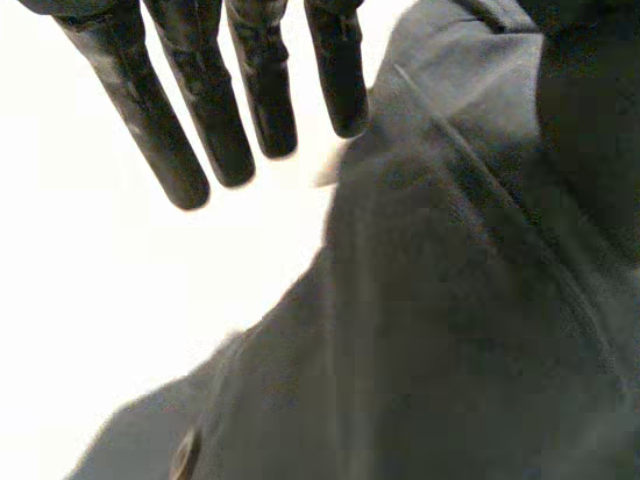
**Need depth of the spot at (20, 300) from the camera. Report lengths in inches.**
26.8 inches

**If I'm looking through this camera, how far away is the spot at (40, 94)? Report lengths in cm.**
75.2 centimeters

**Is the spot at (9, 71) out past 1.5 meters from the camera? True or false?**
False

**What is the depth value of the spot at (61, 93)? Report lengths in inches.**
30.7 inches

